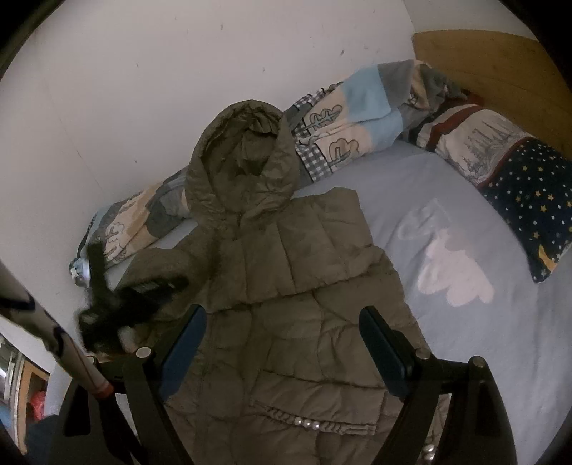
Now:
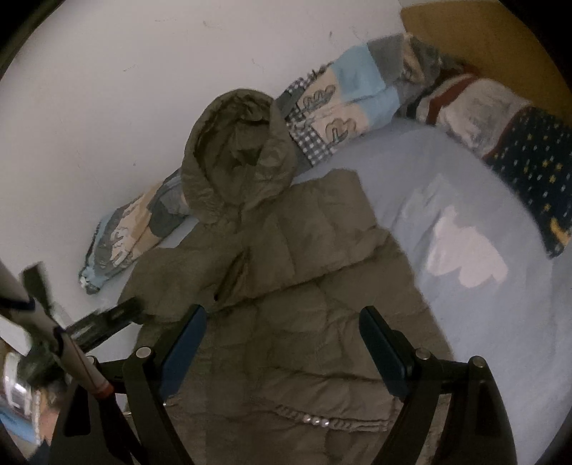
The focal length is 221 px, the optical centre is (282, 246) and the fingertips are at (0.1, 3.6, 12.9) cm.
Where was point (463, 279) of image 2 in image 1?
[450, 299]
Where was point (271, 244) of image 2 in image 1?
[270, 252]
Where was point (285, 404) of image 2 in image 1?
[277, 407]
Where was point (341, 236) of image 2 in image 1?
[338, 250]
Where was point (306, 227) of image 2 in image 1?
[306, 239]
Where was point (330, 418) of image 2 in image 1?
[321, 421]
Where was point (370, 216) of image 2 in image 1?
[367, 234]
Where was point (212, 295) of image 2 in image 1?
[209, 297]
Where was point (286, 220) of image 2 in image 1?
[286, 231]
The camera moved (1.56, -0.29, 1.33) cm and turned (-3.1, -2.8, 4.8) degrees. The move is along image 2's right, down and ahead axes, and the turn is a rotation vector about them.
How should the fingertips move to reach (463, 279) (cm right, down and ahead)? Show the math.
In image 1: (450, 299)
Lens distortion: too large to triangulate
Estimated depth ≈ 19.9 cm
Right of the camera ≈ 22.1 cm
Down from the camera ≈ 4.1 cm
From the fingertips = (right, down, depth) - fingertips = (22.1, 4.1, 19.9) - (0.1, 3.6, 12.9) = (22.0, 0.5, 7.0) cm
Between the fingers? no
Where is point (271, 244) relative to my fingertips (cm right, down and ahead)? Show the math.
In image 1: (270, 252)
Lens distortion: small
Without the rotation = (270, 252) rotated by (3.1, 2.8, -4.8) degrees = (281, 241)
Disparity in x = 281 - 271 = 10 px
Pixels from centre = 281 - 282 = -1 px
Depth = (focal length * move right - pixels from centre * move ahead) / disparity = (221 * 1.56 - (-1) * 1.33) / 10 = (344.76 - (-1.33)) / 10 = 346.09 / 10 = 34.6 cm
Right of the camera = (x - centre x) * depth / focal length = (271 - 282) * 34.6 / 221 = -1.7 cm
Down from the camera = (y - centre y) * depth / focal length = (244 - 246) * 34.6 / 221 = -0.3 cm
From the fingertips = (right, down, depth) - fingertips = (-1.7, -0.3, 34.6) - (0.1, 3.6, 12.9) = (-1.8, -3.9, 21.7) cm
Between the fingers? no
